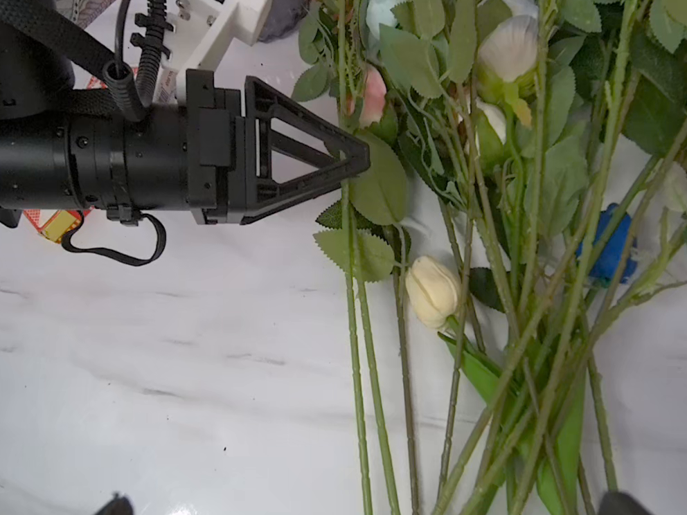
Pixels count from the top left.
Q: To put the blue bloom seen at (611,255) at the image centre by turning the camera, should the camera turn right or left?
A: right
Q: If the camera had to face the blue bloom squarely, which way would it rotate, right or left?
A: right
